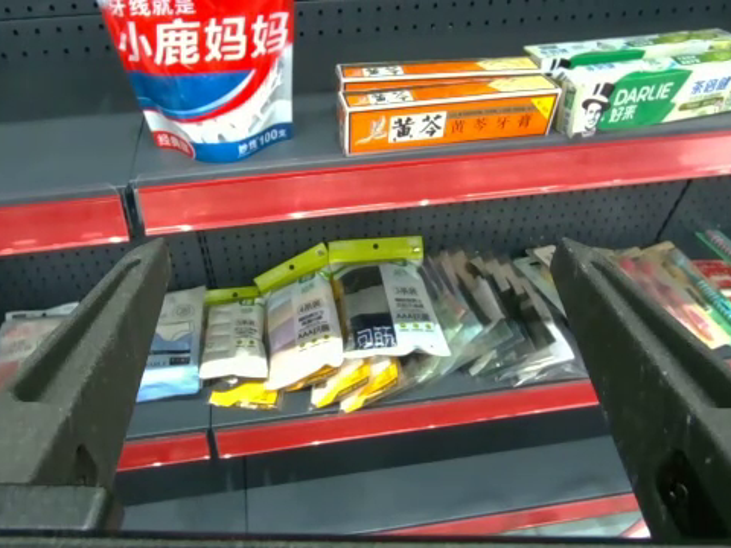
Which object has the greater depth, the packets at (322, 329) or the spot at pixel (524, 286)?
The spot at pixel (524, 286).
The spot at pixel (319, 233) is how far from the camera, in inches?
Approx. 34 in.
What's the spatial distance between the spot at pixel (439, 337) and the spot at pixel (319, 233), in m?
Approx. 0.29 m.
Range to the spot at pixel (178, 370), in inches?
Approx. 28 in.
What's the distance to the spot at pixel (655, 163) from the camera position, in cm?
Approx. 50 cm.
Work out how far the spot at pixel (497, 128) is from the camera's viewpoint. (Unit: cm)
Approx. 45 cm.
